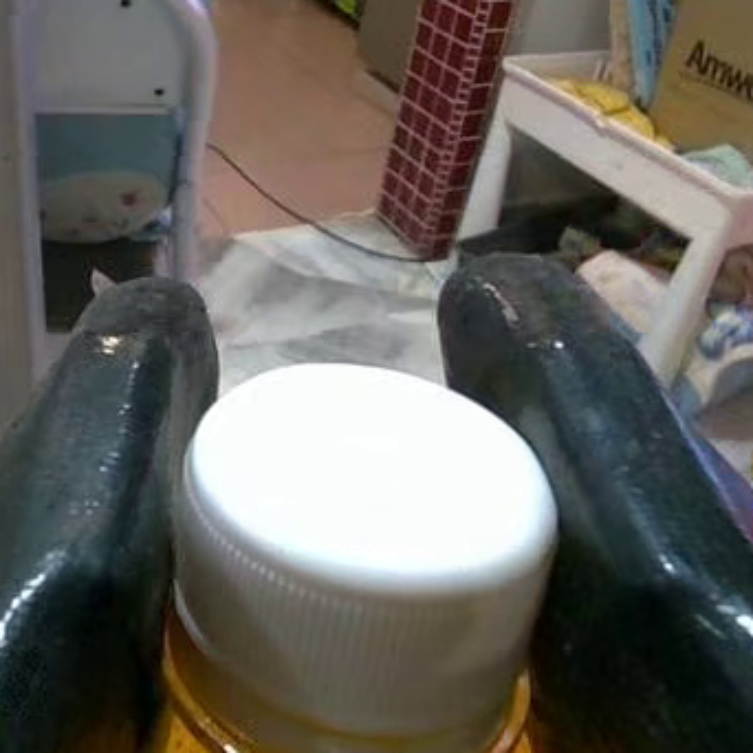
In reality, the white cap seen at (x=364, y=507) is 3 centimetres wide.
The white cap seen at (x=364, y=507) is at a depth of 6 centimetres.
